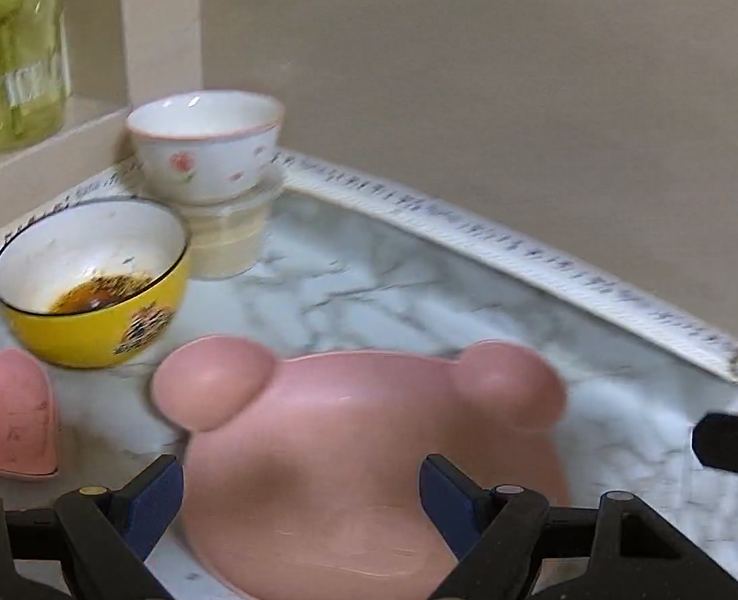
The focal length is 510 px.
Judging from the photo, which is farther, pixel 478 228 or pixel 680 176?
pixel 478 228

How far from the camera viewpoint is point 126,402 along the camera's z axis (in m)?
0.28

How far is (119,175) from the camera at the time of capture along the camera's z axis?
36.4 centimetres

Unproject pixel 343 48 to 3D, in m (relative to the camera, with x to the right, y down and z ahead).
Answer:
(-0.014, -0.182, 0.334)

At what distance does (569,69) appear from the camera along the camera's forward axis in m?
0.27

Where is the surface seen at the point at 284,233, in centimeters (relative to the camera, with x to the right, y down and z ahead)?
(-7.2, -5.8, 43.1)

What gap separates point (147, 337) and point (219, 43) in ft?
0.86

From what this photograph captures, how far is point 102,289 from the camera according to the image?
1.063 ft

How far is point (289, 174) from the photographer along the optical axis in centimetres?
40.7

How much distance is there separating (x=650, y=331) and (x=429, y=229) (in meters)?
0.18

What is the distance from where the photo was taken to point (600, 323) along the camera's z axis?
0.33 m

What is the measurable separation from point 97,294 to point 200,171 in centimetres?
11.5

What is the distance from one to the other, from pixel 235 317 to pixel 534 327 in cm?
21.8

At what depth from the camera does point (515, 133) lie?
1.021 ft

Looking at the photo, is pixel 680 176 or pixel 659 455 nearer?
pixel 680 176

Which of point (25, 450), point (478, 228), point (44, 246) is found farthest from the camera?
point (478, 228)

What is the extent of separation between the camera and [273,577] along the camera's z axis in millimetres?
198
